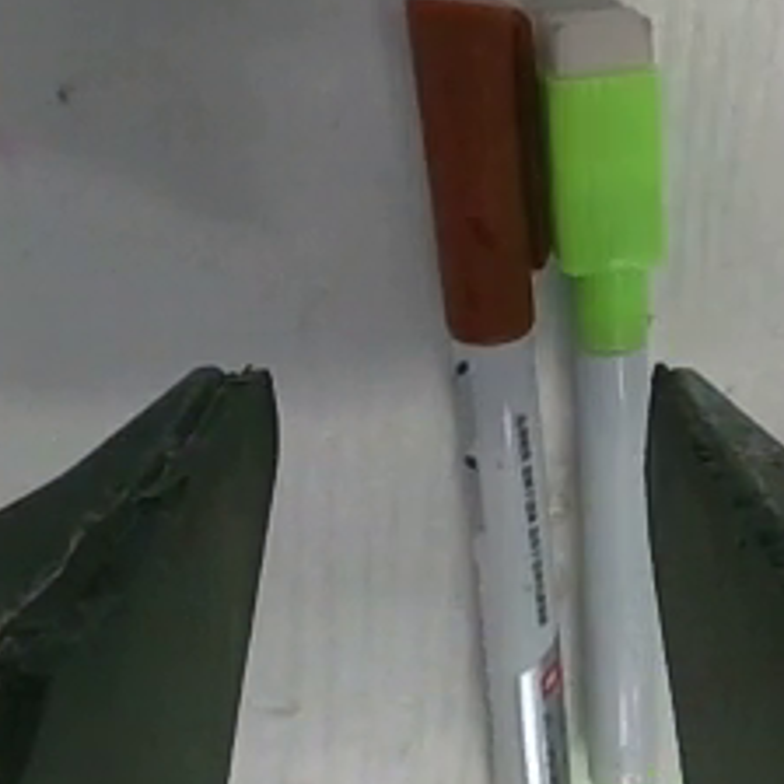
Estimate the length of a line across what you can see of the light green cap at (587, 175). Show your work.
Actual size ~ 1.3 cm
Edges: (546, 177), (661, 172)
Size in the image = sqrt((661 - 546)**2 + (177 - 172)**2) = 115 px
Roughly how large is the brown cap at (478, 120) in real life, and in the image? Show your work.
Actual size ~ 4.1 cm
Edges: (466, 0), (500, 341)
Size in the image = sqrt((500 - 466)**2 + (341 - 0)**2) = 343 px
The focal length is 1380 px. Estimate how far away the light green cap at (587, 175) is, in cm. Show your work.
Distance from the camera = focal length * actual size / size in the image = 1380 * 1.3 / 115 = 15.6 cm
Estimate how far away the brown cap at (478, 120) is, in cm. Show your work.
Distance from the camera = focal length * actual size / size in the image = 1380 * 4.1 / 343 = 16.5 cm
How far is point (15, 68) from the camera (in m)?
0.158
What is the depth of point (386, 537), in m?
0.182
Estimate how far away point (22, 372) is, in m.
0.169
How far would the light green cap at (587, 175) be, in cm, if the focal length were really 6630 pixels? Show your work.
Distance from the camera = focal length * actual size / size in the image = 6630 * 1.3 / 115 = 74.9 cm
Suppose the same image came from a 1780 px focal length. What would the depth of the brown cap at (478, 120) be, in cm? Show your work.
Distance from the camera = focal length * actual size / size in the image = 1780 * 4.1 / 343 = 21.3 cm
